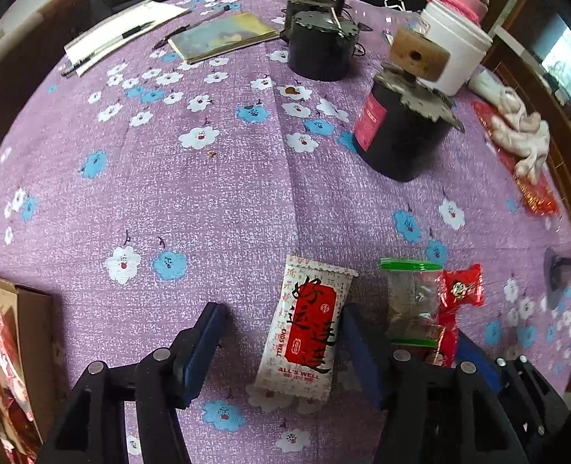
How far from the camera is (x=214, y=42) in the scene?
0.187 meters

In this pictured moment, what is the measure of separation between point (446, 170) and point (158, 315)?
0.755ft

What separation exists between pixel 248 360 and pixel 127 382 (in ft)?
0.221

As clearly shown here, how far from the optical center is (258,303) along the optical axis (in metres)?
0.122

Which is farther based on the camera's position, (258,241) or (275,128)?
(275,128)

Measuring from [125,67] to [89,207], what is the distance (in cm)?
18.6

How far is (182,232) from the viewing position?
12.9 centimetres

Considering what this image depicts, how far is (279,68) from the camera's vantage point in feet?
0.608

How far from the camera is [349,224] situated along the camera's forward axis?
14.0 centimetres

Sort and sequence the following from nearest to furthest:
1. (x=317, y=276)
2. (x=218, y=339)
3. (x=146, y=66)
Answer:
(x=218, y=339)
(x=317, y=276)
(x=146, y=66)

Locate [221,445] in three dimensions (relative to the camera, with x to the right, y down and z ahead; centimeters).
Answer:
(-3.6, 12.2, 9.4)

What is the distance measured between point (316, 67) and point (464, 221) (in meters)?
0.175

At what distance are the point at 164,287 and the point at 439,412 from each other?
14.3 cm

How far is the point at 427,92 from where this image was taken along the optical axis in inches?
4.58

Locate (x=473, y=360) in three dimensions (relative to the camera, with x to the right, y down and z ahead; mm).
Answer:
(119, 78, 100)

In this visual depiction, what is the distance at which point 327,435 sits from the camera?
10.2cm

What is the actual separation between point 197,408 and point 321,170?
0.161 m

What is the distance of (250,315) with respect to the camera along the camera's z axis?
0.393ft

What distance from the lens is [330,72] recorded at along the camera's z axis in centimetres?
17.5

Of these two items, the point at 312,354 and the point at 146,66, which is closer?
the point at 312,354

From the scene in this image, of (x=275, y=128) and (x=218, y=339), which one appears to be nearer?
(x=218, y=339)

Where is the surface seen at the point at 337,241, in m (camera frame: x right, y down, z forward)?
(0.030, 0.005, 0.136)

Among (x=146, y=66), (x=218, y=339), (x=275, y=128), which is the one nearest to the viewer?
(x=218, y=339)
